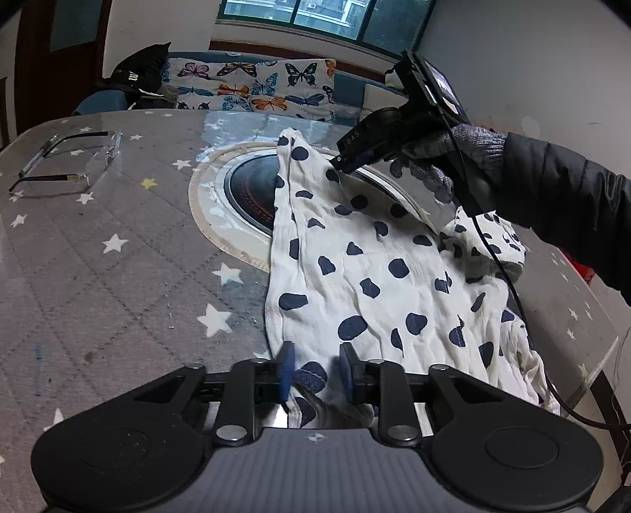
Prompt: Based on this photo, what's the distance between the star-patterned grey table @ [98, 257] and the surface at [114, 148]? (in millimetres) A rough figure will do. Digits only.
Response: 223

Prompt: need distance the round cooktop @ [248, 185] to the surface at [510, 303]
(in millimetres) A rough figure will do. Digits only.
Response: 330

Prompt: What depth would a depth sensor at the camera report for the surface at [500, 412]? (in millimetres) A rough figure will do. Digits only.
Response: 60

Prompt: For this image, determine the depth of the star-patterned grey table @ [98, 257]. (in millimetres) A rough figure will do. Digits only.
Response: 186

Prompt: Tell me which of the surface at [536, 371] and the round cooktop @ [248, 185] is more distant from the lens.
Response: round cooktop @ [248, 185]

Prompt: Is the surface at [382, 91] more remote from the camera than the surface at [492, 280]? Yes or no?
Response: Yes

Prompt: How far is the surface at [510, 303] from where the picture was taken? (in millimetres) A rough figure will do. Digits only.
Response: 287

